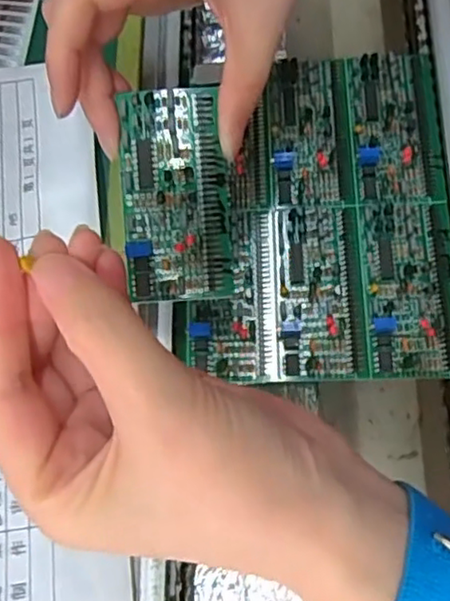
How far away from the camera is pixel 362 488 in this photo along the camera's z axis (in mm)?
175

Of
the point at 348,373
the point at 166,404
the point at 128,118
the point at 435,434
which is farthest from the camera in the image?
the point at 435,434

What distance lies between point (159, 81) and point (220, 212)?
4.28 inches

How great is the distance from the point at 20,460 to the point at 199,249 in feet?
0.373

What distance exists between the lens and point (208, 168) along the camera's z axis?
24.6cm

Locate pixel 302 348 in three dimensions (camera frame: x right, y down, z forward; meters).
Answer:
(0.035, 0.021, 0.280)

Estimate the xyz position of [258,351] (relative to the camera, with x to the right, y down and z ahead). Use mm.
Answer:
(15, 23, 280)

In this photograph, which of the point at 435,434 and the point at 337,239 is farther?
the point at 435,434

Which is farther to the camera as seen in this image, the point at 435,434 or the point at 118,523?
the point at 435,434

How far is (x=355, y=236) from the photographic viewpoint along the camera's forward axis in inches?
11.60

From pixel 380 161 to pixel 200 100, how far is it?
103 millimetres

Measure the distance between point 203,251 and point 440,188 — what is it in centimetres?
12.8

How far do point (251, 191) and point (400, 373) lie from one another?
0.111 metres

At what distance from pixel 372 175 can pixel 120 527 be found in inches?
8.19

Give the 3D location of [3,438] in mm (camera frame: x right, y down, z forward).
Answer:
(-58, 36, 163)

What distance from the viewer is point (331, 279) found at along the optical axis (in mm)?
289

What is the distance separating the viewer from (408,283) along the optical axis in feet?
0.937

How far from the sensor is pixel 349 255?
29.2 cm

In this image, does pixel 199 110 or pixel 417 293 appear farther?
pixel 417 293

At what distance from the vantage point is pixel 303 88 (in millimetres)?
318

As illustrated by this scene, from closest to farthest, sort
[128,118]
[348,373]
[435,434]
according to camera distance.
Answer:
[128,118], [348,373], [435,434]

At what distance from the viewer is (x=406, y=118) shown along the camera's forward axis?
12.10 inches

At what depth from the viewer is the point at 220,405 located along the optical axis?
0.157 metres
